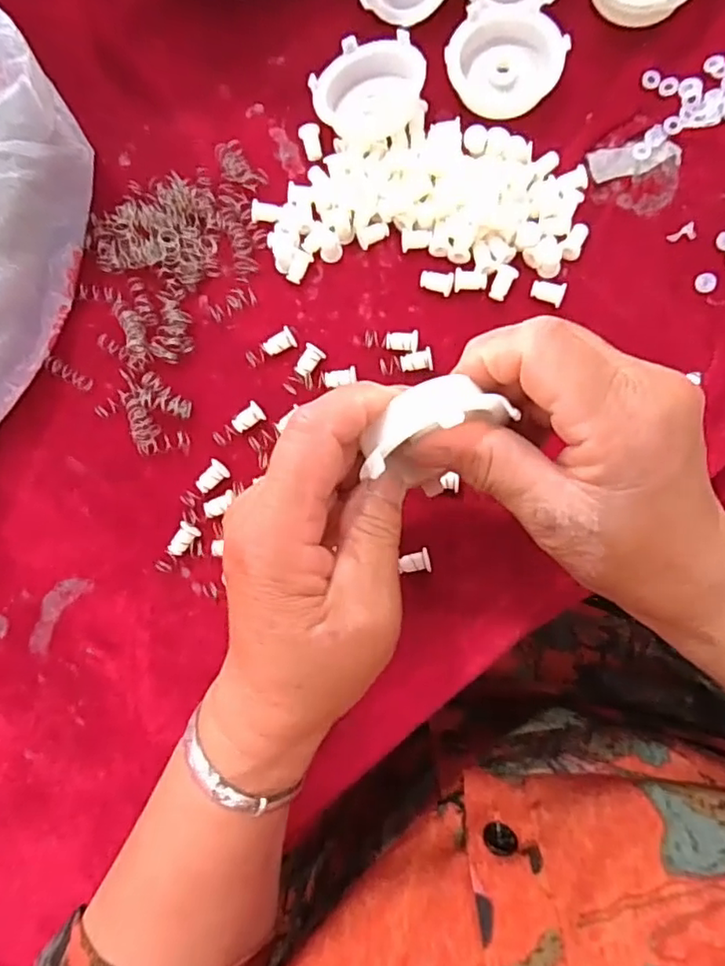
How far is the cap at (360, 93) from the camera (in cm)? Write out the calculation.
Opposite edges: (308, 80), (425, 80)
Real span ≈ 6.2 cm
Span in pixels = 425 - 308 = 117 px
Focal length ≈ 600 px
Distance = focal length × real span / span in pixels = 600 × 6.2 / 117 = 31.8 cm
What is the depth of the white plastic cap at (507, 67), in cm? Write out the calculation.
Opposite edges: (444, 49), (570, 49)
Real span ≈ 6.6 cm
Span in pixels = 570 - 444 = 126 px
Distance = focal length × real span / span in pixels = 600 × 6.6 / 126 = 31.4 cm
